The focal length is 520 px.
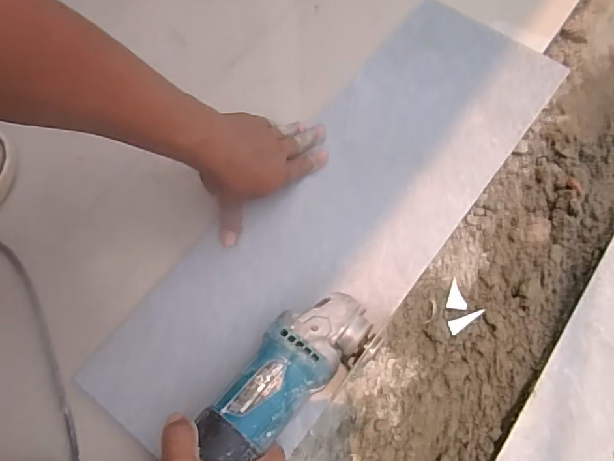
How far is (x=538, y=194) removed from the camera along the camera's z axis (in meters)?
0.71

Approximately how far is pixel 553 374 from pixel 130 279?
46.7 centimetres

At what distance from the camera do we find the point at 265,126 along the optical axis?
51.7cm

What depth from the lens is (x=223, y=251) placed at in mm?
519

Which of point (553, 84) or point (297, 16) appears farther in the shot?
point (297, 16)

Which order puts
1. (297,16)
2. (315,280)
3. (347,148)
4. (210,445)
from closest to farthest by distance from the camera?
1. (210,445)
2. (315,280)
3. (347,148)
4. (297,16)

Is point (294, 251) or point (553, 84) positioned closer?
point (294, 251)

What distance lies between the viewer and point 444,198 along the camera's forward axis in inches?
21.05

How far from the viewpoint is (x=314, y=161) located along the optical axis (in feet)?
1.79

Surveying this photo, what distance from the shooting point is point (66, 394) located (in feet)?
1.53

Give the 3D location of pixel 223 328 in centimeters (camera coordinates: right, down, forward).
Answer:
(-7.9, 9.2, 48.8)

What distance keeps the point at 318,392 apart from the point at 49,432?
24.1 centimetres

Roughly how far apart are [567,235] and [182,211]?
485 mm

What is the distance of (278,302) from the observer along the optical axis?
0.49 m

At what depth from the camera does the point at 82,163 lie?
1.902 feet

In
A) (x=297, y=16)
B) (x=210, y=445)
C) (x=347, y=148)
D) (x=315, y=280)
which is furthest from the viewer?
(x=297, y=16)

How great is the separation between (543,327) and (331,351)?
33.8cm

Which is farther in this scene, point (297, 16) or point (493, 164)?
point (297, 16)

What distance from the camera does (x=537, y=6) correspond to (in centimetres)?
66.2

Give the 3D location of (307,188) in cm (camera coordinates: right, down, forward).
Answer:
(0.0, -4.4, 54.6)

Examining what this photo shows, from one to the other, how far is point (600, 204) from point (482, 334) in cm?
24.6

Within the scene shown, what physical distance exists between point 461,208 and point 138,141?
326 millimetres

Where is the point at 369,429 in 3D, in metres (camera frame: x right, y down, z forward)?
(0.073, 0.230, 0.596)
